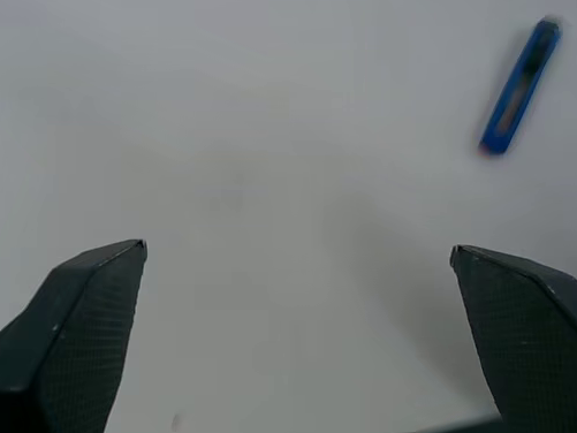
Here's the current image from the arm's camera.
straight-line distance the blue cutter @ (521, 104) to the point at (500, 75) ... 2.2 cm
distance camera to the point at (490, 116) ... 22.9 cm
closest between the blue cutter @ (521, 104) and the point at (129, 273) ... The point at (129, 273)
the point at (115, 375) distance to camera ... 8.2 cm
